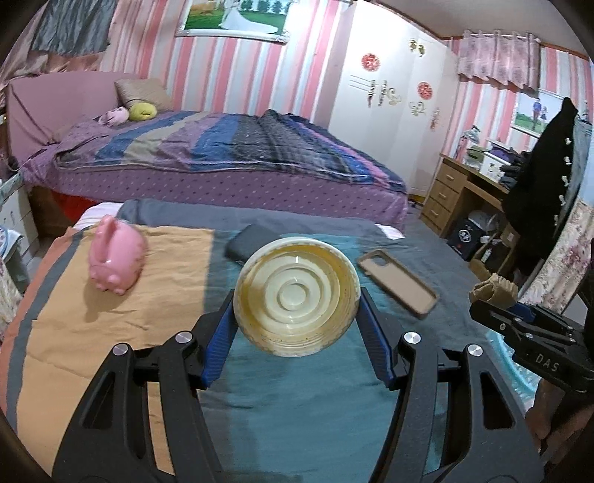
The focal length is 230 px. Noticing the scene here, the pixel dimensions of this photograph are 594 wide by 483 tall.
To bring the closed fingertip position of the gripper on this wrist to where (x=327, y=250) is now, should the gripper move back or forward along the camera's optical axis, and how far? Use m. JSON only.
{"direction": "back", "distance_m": 0.022}

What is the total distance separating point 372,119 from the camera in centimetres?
204.6

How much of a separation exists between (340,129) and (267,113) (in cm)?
84.9

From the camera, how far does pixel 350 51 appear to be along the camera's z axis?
1.63m

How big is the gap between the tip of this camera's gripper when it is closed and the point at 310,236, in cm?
26.5

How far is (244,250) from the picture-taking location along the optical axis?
0.31m

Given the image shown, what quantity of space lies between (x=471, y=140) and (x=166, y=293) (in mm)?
2548

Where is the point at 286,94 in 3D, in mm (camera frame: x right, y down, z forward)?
(-122, -1651, 2308)

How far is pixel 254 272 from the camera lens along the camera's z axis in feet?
0.35

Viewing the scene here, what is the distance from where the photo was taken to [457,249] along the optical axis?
5.559 feet

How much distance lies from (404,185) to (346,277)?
1035 millimetres

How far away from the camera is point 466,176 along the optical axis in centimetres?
157.3

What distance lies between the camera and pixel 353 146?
2181 mm

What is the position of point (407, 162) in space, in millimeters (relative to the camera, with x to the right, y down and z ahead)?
(1288, -862, 2360)

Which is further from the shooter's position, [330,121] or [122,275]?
[330,121]

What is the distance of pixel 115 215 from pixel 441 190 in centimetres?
235.9

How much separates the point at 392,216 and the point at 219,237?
870mm

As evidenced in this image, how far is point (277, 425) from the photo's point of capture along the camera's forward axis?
0.490 ft

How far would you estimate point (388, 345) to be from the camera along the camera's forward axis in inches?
2.89

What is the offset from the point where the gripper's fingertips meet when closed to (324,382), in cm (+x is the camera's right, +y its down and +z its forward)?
(2.8, 11.1, 6.5)

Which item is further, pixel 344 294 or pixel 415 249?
pixel 415 249

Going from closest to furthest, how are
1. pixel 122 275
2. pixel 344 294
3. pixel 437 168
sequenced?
pixel 344 294, pixel 122 275, pixel 437 168

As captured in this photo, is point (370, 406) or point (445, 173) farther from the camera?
point (445, 173)

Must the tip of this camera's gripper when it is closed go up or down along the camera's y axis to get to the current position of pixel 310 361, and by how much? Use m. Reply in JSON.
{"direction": "down", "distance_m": 0.096}

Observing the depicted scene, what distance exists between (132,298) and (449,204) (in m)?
2.28

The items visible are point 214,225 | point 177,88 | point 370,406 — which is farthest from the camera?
point 177,88

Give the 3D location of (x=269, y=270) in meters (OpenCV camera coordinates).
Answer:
(-0.013, 0.016, 0.110)
